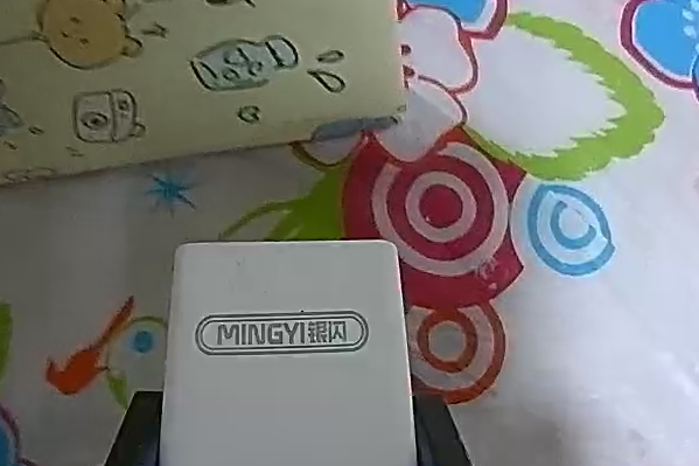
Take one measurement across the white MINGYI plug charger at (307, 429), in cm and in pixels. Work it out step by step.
Actual size ≈ 3.8 cm
Opposite edges: (161, 429), (413, 429)
Size in pixels = 413 - 161 = 252 px
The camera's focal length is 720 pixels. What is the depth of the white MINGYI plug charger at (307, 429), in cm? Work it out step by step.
Depth = focal length · actual size / size in pixels = 720 · 3.8 / 252 = 10.9 cm
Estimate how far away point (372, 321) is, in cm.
11.3
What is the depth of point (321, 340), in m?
0.11
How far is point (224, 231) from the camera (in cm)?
19.5
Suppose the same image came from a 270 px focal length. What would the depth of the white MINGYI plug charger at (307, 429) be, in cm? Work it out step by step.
Depth = focal length · actual size / size in pixels = 270 · 3.8 / 252 = 4.1 cm
